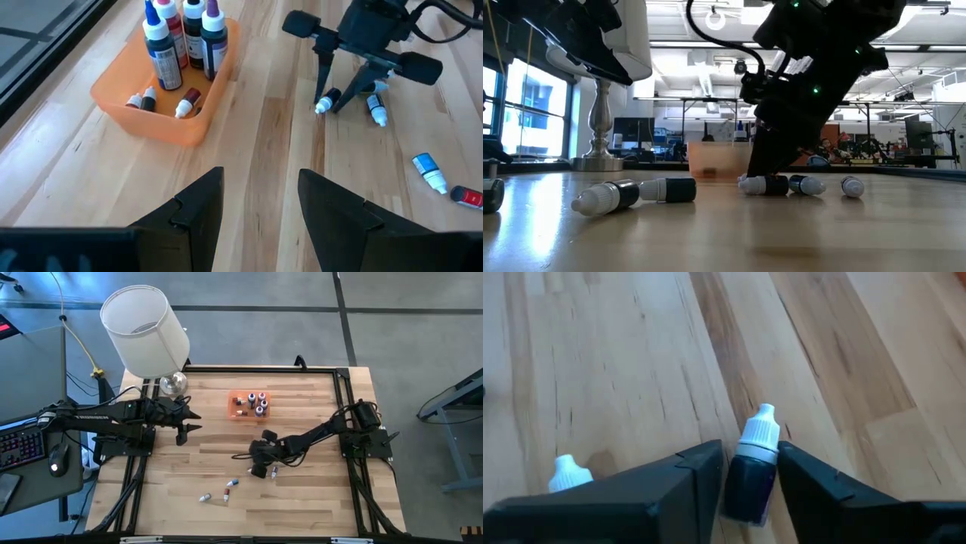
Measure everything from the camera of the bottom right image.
distance from fingertips to the dark food coloring bottle at (x=752, y=464)?
(a) 1.9 inches (b) 1.2 inches (c) 0.8 inches
b
